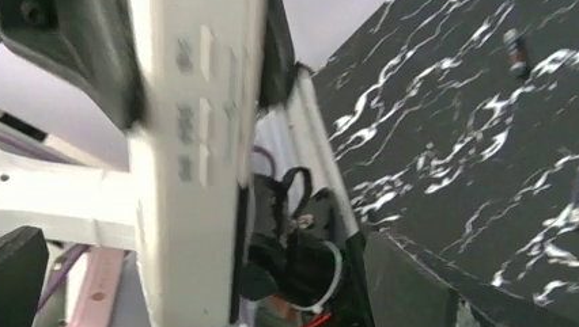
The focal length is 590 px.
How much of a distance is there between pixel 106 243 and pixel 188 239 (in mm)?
332

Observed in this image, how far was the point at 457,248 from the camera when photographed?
0.46m

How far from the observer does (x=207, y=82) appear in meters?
0.12

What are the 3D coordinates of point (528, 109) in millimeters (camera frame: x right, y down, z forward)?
(180, -41, 467)

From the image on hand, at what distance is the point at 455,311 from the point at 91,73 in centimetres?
9.1

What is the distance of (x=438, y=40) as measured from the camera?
23.05 inches

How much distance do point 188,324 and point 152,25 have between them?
0.270ft

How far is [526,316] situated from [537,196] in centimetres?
36.1

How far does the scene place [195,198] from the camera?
0.13 m

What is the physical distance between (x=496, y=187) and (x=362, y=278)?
0.439ft

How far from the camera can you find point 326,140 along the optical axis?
64.4cm

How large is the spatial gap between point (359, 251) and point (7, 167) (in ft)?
0.99

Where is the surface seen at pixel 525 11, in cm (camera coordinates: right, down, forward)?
(19.7, -12.8, 51.6)

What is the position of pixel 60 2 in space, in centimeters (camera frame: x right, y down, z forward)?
(-6.1, -4.3, 15.2)

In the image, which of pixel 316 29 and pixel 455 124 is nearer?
pixel 455 124

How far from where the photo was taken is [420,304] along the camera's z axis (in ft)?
0.36

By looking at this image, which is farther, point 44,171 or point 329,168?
point 329,168

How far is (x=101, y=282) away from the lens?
0.87m

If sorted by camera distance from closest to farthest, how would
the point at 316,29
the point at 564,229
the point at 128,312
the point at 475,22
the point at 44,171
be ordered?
1. the point at 564,229
2. the point at 44,171
3. the point at 475,22
4. the point at 316,29
5. the point at 128,312

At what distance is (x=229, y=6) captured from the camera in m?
0.11

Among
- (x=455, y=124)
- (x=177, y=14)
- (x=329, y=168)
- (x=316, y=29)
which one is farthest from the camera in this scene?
(x=316, y=29)

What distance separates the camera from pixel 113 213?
43.2 cm

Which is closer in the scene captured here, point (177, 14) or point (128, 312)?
point (177, 14)
